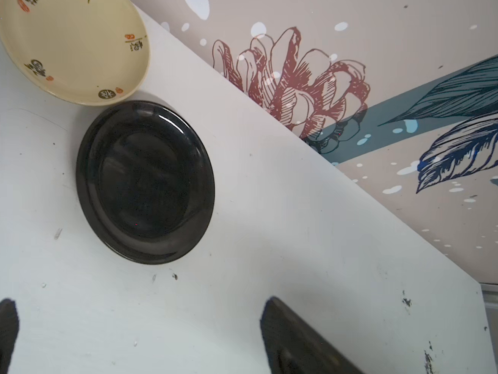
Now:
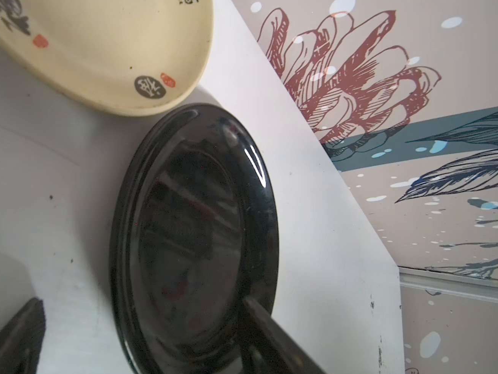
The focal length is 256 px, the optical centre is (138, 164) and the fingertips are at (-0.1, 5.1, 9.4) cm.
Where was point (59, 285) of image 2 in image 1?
[56, 182]
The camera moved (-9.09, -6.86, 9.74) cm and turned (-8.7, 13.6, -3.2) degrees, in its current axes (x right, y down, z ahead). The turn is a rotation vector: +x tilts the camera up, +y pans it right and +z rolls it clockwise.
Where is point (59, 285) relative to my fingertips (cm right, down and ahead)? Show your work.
Match in image 1: (56, 182)
Lens distortion: small
Corrected for the turn = (56, 182) rotated by (8.7, -13.6, 3.2) degrees = (-18, 136)
Shift in y = 136 − 285 = -149 px
Pixels from centre = 136 − 164 = -28 px
Depth = (focal length × move down − pixels from centre × move ahead) / shift = (256 × (-6.86) − (-28) × 9.74) / (-149) = (-1756.16 − (-272.72)) / (-149) = -1483.44 / (-149) = 10.0 cm
Right of the camera ≈ -3.1 cm
Down from the camera ≈ 4.4 cm
From the fingertips = (right, down, depth) − fingertips = (-3.1, 4.4, 10.0) − (-0.1, 5.1, 9.4) = (-3.0, -0.7, 0.6) cm
If I closed now, would that point be between the fingertips? maybe
